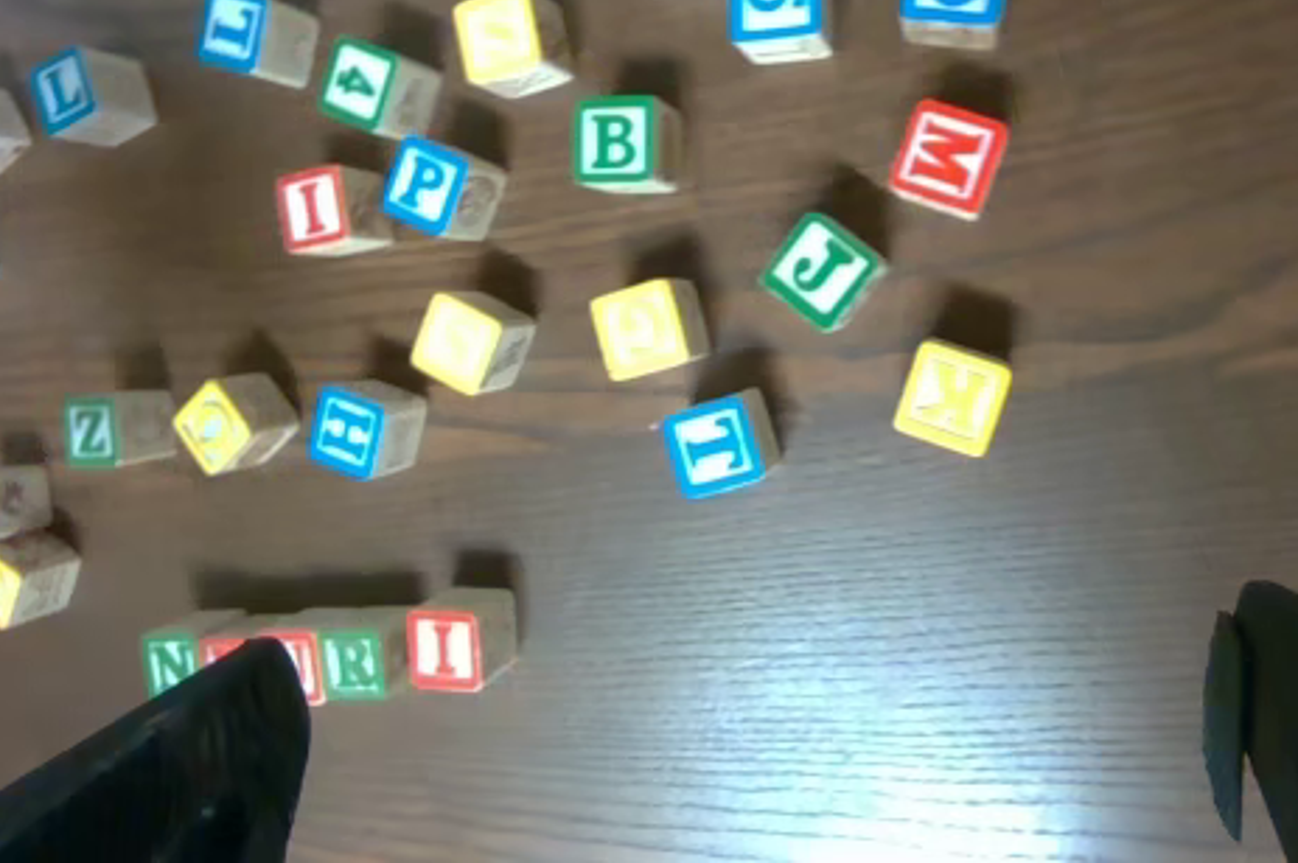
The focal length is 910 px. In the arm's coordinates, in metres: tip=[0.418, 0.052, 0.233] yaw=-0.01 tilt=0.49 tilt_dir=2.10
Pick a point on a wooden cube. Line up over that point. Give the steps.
Wooden cube: at (477, 334)
Spot straight below the gripper: (914, 446)
Offset right in the image ≈ -0.156 m
Offset up in the image ≈ 0.038 m
Image right, in the arm's axes = (cos(yaw), sin(yaw)) = (cos(-0.01), sin(-0.01)) = (1.000, -0.010)
Image up, in the arm's axes = (-sin(yaw), cos(yaw)) = (0.010, 1.000)
Move = offset right × image right + offset up × image up = -0.156 × (1.000, -0.010) + 0.038 × (0.010, 1.000) = (-0.156, 0.040) m
Goal = tip + move = (0.418, 0.052) + (-0.156, 0.040) = (0.262, 0.092) m
Length of the move = √((-0.156)² + 0.040²) = 0.161 m
Lined up already (within 0.02 m)? 0.161 ≥ 0.02, so no
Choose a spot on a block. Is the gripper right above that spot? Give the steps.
Block: at (957, 388)
Spot straight below the gripper: (914, 446)
Offset right in the image ≈ 0.016 m
Offset up in the image ≈ 0.022 m
Image right, in the arm's axes = (cos(yaw), sin(yaw)) = (cos(-0.01), sin(-0.01)) = (1.000, -0.010)
Image up, in the arm's axes = (-sin(yaw), cos(yaw)) = (0.010, 1.000)
Move = offset right × image right + offset up × image up = 0.016 × (1.000, -0.010) + 0.022 × (0.010, 1.000) = (0.016, 0.022) m
Goal = tip + move = (0.418, 0.052) + (0.016, 0.022) = (0.434, 0.074) m
Length of the move = √(0.016² + 0.022²) = 0.027 m
Lined up (within 0.02 m)? 0.027 ≥ 0.02, so no
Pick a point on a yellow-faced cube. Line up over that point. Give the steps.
Yellow-faced cube: at (646, 315)
Spot straight below the gripper: (914, 446)
Offset right in the image ≈ -0.090 m
Offset up in the image ≈ 0.045 m
Image right, in the arm's axes = (cos(yaw), sin(yaw)) = (cos(-0.01), sin(-0.01)) = (1.000, -0.010)
Image up, in the arm's axes = (-sin(yaw), cos(yaw)) = (0.010, 1.000)
Move = offset right × image right + offset up × image up = -0.090 × (1.000, -0.010) + 0.045 × (0.010, 1.000) = (-0.090, 0.046) m
Goal = tip + move = (0.418, 0.052) + (-0.090, 0.046) = (0.328, 0.098) m
Length of the move = √((-0.090)² + 0.046²) = 0.101 m
Lined up already (within 0.02 m)? 0.101 ≥ 0.02, so no
